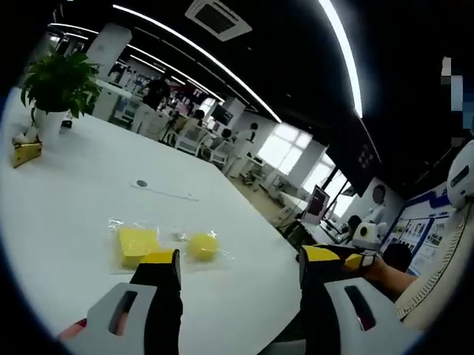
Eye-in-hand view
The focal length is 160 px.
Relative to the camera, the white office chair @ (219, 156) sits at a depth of 135.5 in.
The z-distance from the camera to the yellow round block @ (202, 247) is 14.3 in.
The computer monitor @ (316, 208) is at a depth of 38.0 in.
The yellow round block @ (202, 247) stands 1.5 in high.
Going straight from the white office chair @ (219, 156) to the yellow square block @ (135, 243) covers 128.7 in.
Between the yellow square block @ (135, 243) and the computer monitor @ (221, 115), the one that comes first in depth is the yellow square block.
